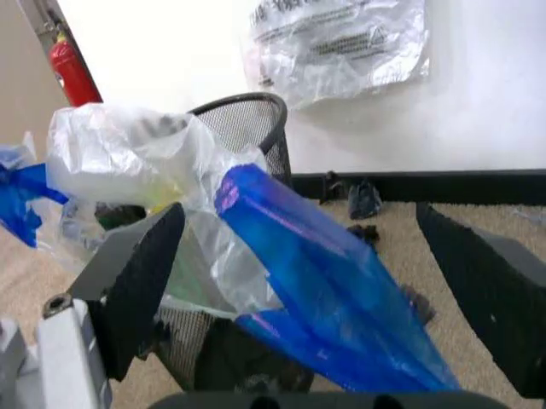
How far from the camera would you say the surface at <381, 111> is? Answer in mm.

487 mm.

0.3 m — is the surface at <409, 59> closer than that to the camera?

No.

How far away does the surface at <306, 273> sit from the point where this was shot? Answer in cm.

13 cm.

